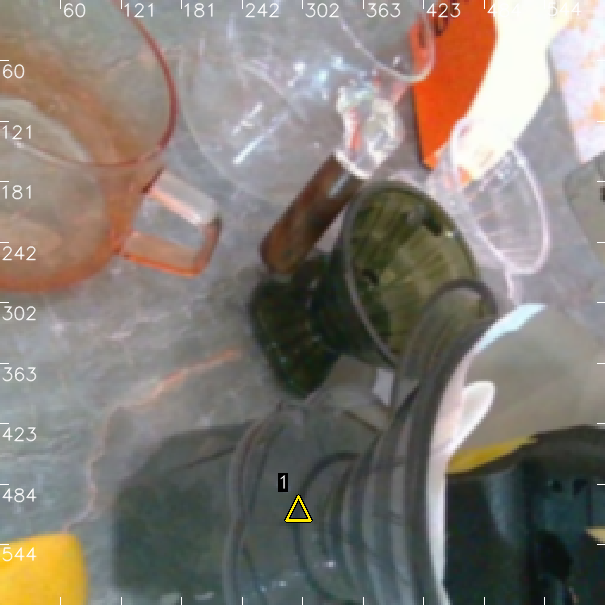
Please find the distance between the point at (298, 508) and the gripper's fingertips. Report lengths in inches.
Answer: 3.4 inches.
